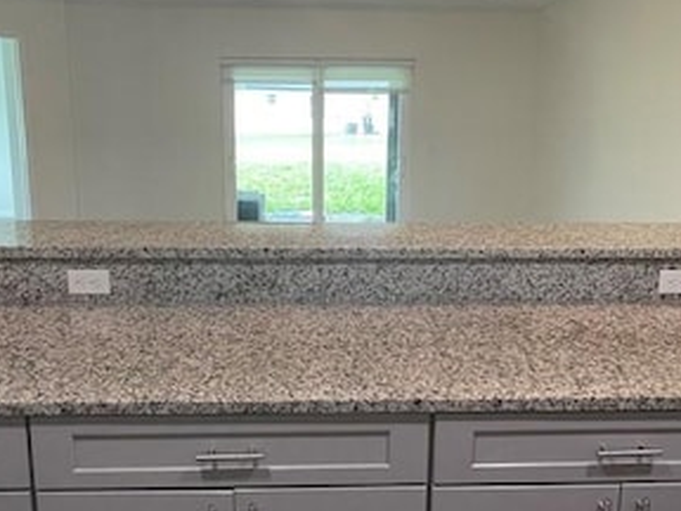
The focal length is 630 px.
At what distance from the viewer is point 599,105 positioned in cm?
425

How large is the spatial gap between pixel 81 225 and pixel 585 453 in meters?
1.62

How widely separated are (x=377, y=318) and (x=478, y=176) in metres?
4.37

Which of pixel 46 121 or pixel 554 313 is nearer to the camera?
pixel 554 313

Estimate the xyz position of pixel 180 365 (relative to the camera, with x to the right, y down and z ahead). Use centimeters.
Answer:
(-35, 23, 139)

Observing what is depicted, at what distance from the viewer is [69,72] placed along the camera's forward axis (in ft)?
17.2

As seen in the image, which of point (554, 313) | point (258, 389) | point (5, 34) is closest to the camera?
point (258, 389)

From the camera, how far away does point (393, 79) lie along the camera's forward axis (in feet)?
18.3

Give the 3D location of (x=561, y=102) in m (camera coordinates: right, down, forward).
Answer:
(1.78, -1.24, 4.94)

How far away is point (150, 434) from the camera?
4.19 ft

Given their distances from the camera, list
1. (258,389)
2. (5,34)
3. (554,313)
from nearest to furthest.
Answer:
(258,389), (554,313), (5,34)

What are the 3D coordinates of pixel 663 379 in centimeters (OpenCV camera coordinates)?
(68, 26, 133)

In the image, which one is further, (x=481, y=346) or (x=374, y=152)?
(x=374, y=152)

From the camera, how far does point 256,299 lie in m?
1.80

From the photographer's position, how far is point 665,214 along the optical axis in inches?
135

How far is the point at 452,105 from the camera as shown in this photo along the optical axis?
18.4 ft

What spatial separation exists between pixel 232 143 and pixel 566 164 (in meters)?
2.86

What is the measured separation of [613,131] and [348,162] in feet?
8.04

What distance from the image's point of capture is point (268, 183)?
5.81 metres

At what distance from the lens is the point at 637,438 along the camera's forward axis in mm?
1303

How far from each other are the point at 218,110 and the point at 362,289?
410 centimetres

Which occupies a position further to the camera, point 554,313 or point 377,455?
point 554,313

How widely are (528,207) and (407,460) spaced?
488 cm
